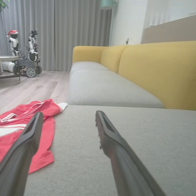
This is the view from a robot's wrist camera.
the surface at (33,75) distance from lens (metres):
2.68
the surface at (163,100) depth value (metres):
0.91
the surface at (24,66) camera range (metres):
2.75
